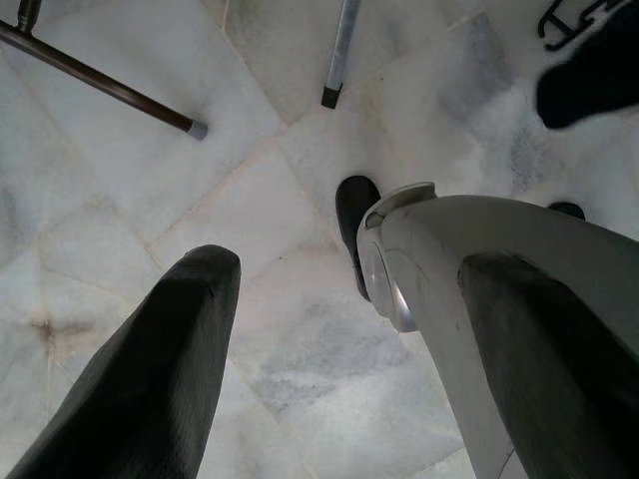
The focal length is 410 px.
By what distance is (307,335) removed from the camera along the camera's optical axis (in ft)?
2.099

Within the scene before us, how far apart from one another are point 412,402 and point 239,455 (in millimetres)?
303

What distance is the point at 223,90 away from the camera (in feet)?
1.947

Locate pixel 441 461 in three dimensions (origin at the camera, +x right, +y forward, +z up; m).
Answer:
(0.199, 0.659, -0.374)

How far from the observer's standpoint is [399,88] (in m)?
0.593

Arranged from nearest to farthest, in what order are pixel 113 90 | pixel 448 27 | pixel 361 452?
pixel 113 90, pixel 448 27, pixel 361 452

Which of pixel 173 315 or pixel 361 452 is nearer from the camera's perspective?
pixel 173 315

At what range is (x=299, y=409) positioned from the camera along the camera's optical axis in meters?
0.655

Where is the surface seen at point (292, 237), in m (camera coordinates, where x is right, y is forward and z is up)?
(-0.047, 0.622, 0.000)

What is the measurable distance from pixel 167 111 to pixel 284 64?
18.1cm

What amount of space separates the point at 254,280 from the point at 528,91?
50.4cm

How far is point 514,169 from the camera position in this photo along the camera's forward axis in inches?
23.87

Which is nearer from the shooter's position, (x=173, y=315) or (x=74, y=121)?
(x=173, y=315)

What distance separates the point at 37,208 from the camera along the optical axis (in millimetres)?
624

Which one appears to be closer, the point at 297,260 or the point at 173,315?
the point at 173,315

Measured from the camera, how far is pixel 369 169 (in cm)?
60.8

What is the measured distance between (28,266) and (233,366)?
0.364 metres

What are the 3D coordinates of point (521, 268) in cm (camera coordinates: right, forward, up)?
(4.4, 8.8, -0.7)

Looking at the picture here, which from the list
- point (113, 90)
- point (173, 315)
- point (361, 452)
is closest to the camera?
point (173, 315)

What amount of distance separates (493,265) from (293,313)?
22.13 inches

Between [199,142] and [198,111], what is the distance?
0.149ft

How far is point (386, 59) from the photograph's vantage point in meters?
0.587

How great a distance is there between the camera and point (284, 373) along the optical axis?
648mm
